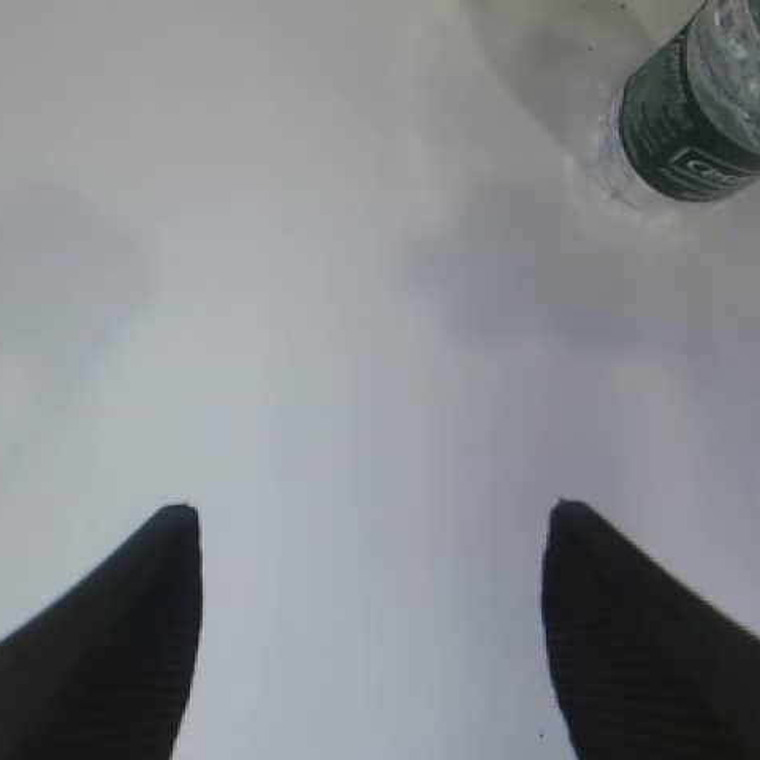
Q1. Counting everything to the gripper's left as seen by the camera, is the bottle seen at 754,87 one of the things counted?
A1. no

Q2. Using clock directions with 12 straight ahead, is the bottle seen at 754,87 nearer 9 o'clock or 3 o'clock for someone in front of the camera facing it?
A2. 9 o'clock

